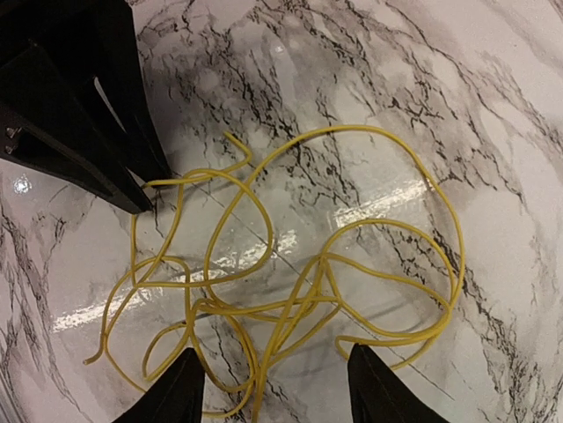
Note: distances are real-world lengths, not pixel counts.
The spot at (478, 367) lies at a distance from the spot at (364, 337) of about 0.06 m.
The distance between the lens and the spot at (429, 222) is 0.12 m.
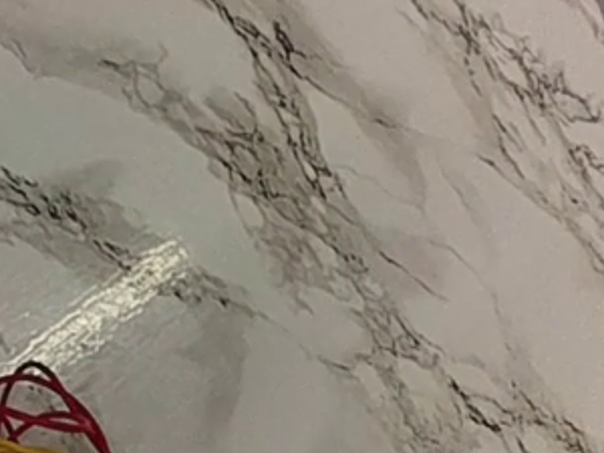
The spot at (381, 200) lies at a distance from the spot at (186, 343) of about 0.09 m.
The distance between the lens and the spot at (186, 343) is 0.22 m.
